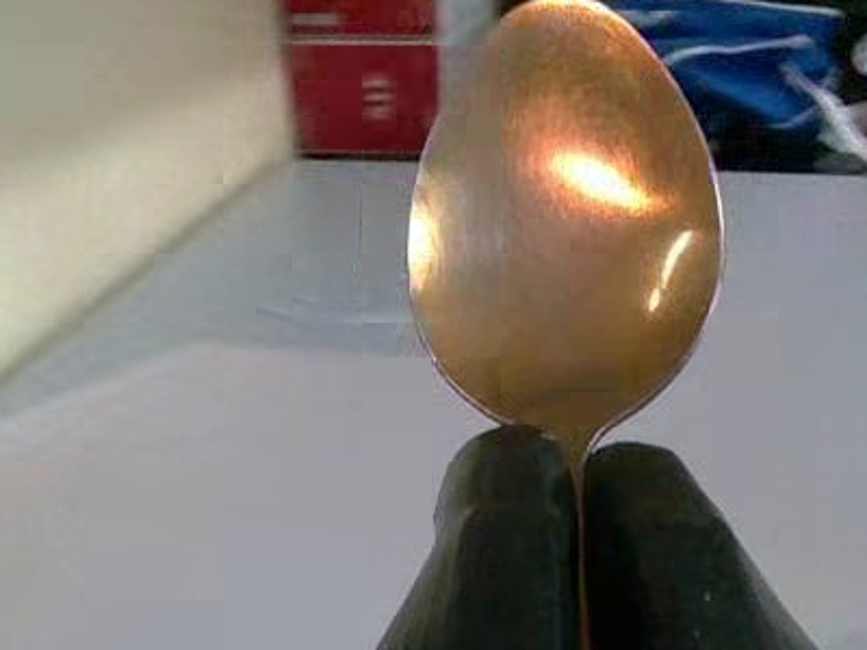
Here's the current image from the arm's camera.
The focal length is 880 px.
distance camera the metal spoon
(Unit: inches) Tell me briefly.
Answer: The metal spoon lies at roughly 4.5 in from the camera.
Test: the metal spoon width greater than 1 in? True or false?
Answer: True.
